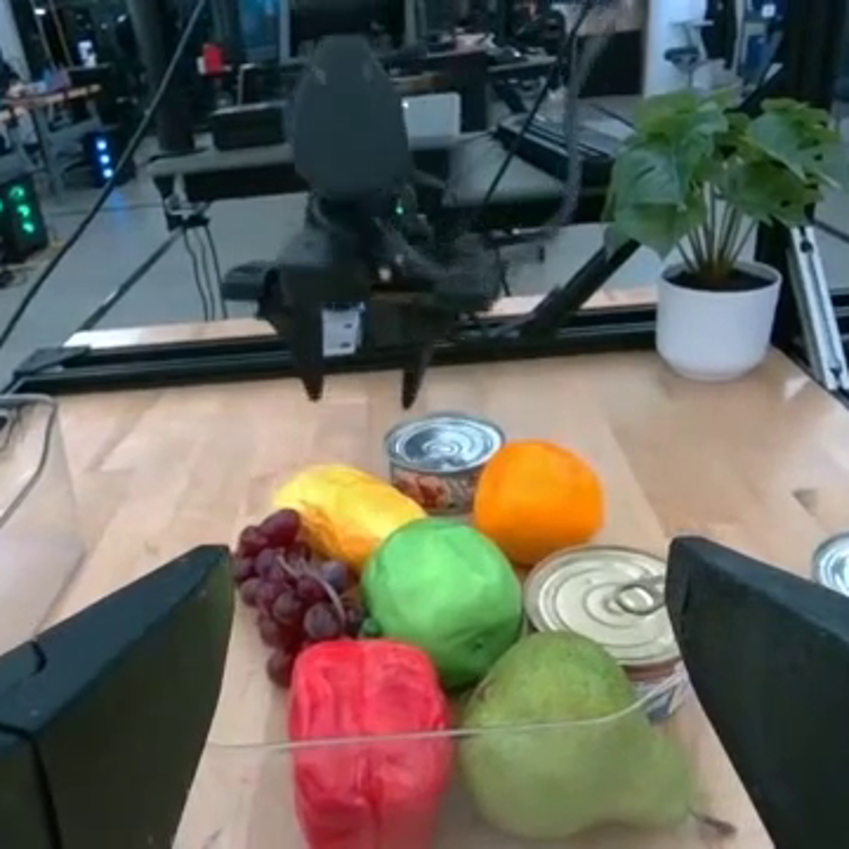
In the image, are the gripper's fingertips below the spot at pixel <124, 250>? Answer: yes
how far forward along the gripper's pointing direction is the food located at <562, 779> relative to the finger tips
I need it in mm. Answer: 117 mm
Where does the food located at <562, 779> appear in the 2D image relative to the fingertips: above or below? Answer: below
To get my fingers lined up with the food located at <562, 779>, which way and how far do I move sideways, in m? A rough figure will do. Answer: 0.06 m to the right
